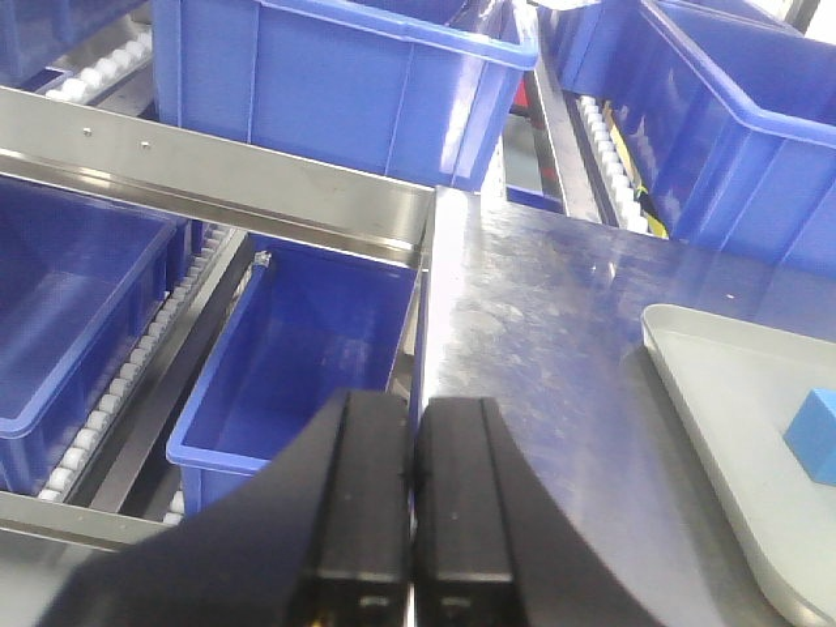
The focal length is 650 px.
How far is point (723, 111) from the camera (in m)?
0.60
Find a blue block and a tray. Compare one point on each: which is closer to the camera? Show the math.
Blue block: pixel (817, 438), depth ~ 32.9 cm
Tray: pixel (732, 393), depth ~ 38.5 cm
Comparison: 32.9 < 38.5
Closer to the camera: blue block
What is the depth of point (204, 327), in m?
1.12
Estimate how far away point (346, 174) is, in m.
0.60
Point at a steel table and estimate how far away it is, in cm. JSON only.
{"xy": [549, 328], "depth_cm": 41.6}
